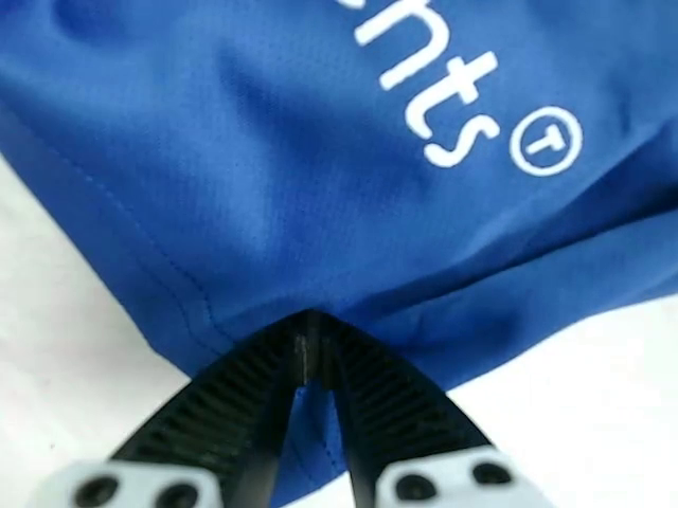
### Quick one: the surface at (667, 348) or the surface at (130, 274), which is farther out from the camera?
surface at (667, 348)

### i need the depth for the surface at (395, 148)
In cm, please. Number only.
10.8

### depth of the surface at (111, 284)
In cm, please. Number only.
10.7

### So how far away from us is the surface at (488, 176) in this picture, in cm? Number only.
11.5

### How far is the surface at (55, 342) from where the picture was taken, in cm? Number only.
11.0

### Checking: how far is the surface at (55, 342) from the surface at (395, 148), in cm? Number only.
8.9

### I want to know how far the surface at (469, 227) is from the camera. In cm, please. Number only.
11.6

